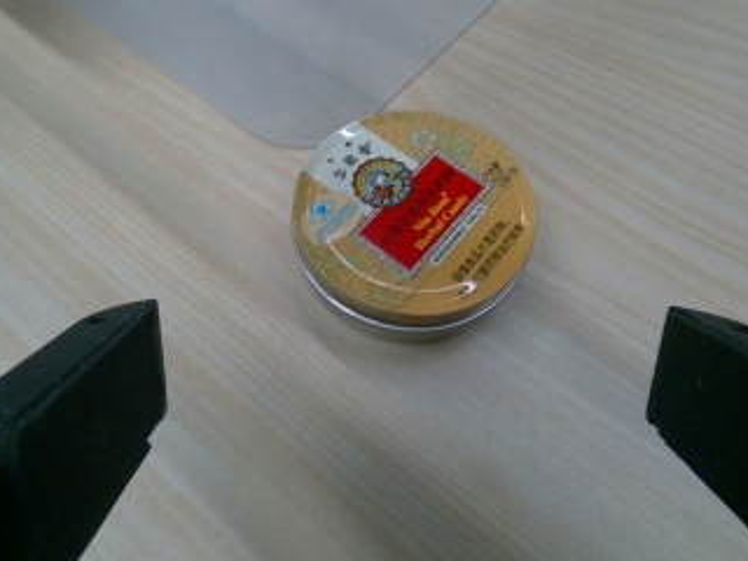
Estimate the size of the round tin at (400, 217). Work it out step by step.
Physical size ~ 6.8 cm
Edge pixels: (305, 169), (518, 276)
Size in the image = sqrt((518 - 305)**2 + (276 - 169)**2) = 238 px
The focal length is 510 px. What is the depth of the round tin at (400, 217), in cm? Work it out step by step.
Distance = focal length * physical size / size in the image = 510 * 6.8 / 238 = 14.6 cm
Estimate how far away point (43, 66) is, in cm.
20.1
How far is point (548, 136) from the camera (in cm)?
18.7
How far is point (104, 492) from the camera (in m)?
0.071
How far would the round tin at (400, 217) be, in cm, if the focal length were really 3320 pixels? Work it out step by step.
Distance = focal length * physical size / size in the image = 3320 * 6.8 / 238 = 94.9 cm
